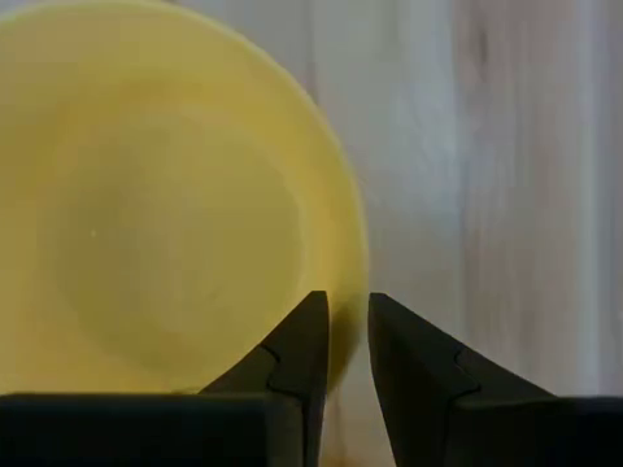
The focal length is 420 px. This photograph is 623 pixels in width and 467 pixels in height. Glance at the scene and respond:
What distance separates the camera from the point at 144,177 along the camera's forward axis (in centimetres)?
13.8

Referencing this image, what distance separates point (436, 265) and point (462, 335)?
2.6 centimetres

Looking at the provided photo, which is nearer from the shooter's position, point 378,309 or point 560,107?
point 378,309

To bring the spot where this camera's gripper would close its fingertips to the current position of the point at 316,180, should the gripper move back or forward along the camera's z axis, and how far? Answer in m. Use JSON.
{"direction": "forward", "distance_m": 0.020}

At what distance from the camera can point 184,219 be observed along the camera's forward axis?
0.458ft

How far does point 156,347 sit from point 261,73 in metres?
0.096

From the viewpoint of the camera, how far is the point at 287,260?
0.139 m

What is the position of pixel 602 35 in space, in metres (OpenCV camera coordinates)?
(0.093, -0.063, 0.133)

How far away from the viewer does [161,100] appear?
0.433ft

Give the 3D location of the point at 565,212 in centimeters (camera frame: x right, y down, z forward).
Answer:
(8.4, -0.7, 13.8)

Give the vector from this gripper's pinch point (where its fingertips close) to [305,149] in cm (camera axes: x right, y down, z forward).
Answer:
(-1.2, -4.4, 1.7)

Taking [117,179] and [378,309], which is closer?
[378,309]

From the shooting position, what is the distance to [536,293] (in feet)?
0.460

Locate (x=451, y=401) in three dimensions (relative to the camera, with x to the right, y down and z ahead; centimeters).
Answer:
(2.0, 2.4, 5.9)

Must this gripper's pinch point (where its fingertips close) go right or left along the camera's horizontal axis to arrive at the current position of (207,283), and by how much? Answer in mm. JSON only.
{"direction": "left", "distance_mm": 46}

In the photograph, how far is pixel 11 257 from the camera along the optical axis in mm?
131

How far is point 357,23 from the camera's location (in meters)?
0.136

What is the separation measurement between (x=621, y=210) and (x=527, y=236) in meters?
0.031

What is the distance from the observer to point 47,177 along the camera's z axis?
0.135 meters

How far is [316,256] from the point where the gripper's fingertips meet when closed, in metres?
0.031

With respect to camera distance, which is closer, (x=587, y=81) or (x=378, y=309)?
(x=378, y=309)

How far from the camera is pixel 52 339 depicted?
13.5 centimetres

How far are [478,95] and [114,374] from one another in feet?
0.500

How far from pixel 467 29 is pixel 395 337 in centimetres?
10.7

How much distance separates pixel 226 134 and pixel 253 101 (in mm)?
16
